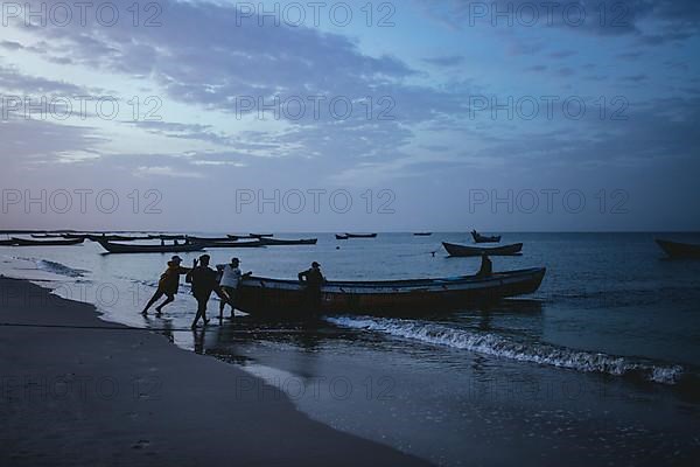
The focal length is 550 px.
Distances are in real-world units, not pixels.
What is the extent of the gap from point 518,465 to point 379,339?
8.35 metres

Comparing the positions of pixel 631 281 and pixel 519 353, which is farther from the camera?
pixel 631 281

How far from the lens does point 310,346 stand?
12.0 m

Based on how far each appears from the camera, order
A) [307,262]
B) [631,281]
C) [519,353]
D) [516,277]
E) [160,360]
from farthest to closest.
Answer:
1. [307,262]
2. [631,281]
3. [516,277]
4. [519,353]
5. [160,360]

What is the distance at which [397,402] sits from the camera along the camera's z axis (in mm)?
7281

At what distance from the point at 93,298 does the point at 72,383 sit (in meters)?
14.6

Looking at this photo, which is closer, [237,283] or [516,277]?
[237,283]

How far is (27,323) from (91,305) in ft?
16.6

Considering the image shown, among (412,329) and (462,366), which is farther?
(412,329)

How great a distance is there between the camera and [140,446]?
517cm

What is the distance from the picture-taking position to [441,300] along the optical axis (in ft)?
65.0

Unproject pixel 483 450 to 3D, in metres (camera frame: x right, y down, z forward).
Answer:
(1.35, 2.19, 5.57)

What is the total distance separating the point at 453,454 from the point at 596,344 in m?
10.00

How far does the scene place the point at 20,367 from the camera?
8.31 meters

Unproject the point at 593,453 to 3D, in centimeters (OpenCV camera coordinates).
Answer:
(245, 222, 556)

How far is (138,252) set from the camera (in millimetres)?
67750

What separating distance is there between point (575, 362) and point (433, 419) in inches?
203

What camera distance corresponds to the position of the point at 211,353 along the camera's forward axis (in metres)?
10.6

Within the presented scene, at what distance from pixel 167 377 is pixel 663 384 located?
7.91 metres

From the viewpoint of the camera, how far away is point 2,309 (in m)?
15.2

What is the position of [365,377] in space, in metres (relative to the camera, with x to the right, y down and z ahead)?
(0.25, 2.29, 8.78)

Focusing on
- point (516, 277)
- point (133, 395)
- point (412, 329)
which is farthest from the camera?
point (516, 277)

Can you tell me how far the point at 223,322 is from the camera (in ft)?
51.4
